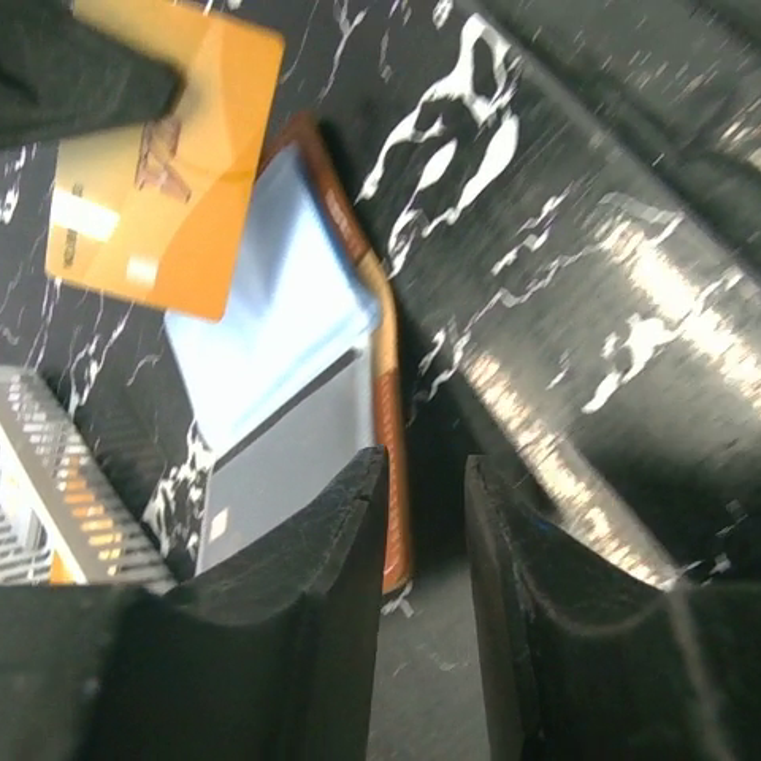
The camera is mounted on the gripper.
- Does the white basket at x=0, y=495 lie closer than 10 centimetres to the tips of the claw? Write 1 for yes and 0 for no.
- 0
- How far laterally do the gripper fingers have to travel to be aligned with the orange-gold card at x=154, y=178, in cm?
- Close to 7.8 centimetres to the left.
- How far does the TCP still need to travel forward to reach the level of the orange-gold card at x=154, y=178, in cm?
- Looks like 9.0 centimetres.
